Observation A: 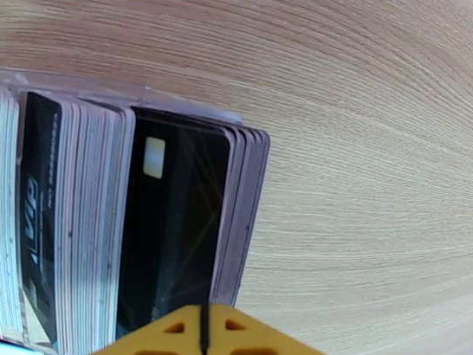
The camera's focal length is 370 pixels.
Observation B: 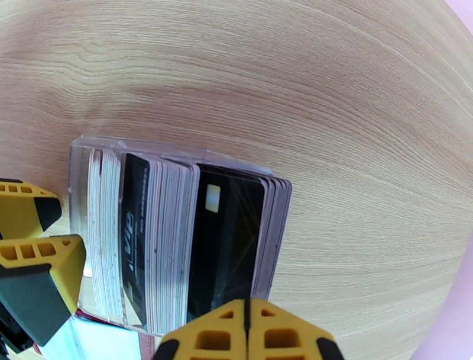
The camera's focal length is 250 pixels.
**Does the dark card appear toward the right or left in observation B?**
Left.

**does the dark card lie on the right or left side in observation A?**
Left.

